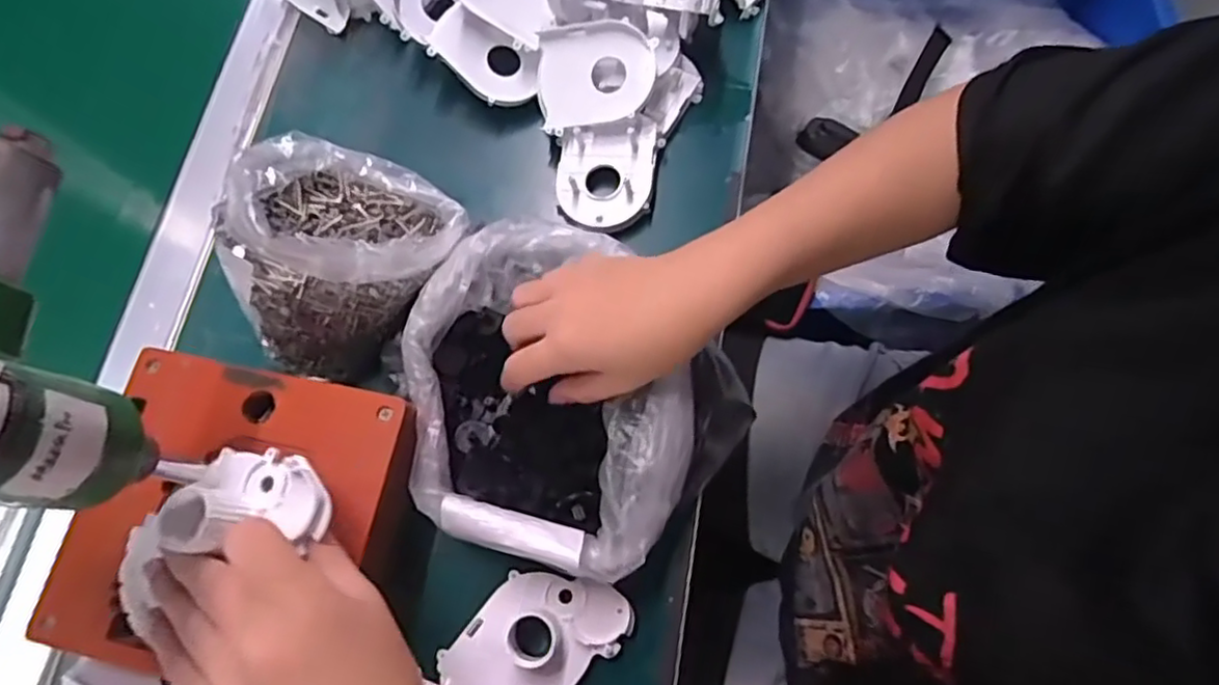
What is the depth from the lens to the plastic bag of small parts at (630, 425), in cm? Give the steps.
Edge pixels: (561, 223), (561, 572)
Real size across the line of sight ~ 20.0 cm
Size in pixels = 572 - 223 = 349 px
Focal length ~ 670 px
Depth = focal length * real size / size in pixels = 670 * 20.0 / 349 = 38.4 cm
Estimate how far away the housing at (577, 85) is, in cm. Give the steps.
Edge pixels: (537, 76), (656, 76)
Real size across the line of sight ~ 8.1 cm
Size in pixels = 656 - 537 = 119 px
Depth = focal length * real size / size in pixels = 670 * 8.1 / 119 = 45.6 cm
